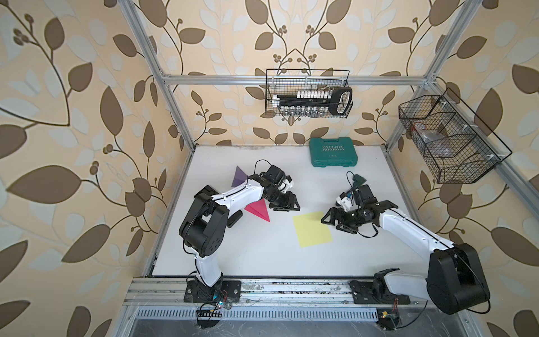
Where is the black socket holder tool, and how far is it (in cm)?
(335, 101), 85.5 cm
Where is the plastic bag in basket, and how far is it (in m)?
(436, 144), 0.711 m
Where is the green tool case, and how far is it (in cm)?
(333, 151), 113.8 cm
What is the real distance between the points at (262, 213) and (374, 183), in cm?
59.5
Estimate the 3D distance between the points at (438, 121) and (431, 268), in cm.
66.1
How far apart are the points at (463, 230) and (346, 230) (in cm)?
43.3
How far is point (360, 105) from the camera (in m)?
1.057
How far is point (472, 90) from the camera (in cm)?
73.5
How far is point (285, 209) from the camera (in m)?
0.793
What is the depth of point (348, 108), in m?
0.877
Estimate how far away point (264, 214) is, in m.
0.944
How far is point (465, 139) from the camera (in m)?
0.717
